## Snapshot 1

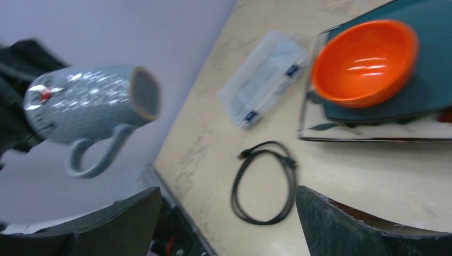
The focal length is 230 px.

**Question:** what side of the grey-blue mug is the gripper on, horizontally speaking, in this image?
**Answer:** right

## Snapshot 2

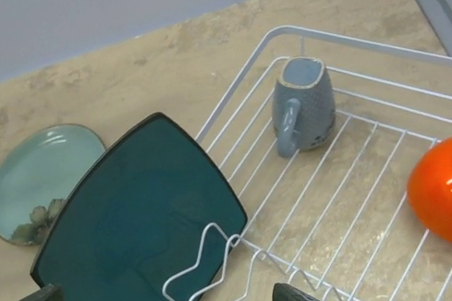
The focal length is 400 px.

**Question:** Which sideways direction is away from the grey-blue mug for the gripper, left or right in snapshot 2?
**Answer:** left

